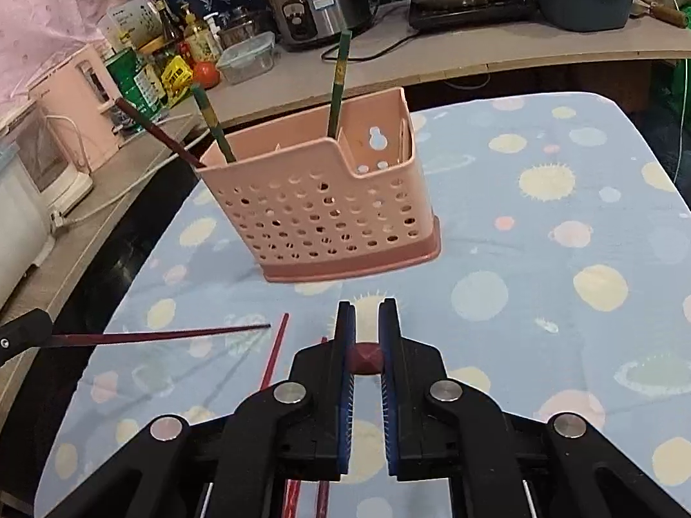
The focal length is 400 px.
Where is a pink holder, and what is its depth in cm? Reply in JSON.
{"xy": [317, 206], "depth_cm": 32.7}
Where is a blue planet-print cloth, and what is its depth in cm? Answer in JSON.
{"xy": [575, 288], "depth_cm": 28.8}
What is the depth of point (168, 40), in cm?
102.9
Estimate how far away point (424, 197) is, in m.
0.336
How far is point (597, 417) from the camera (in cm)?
20.8
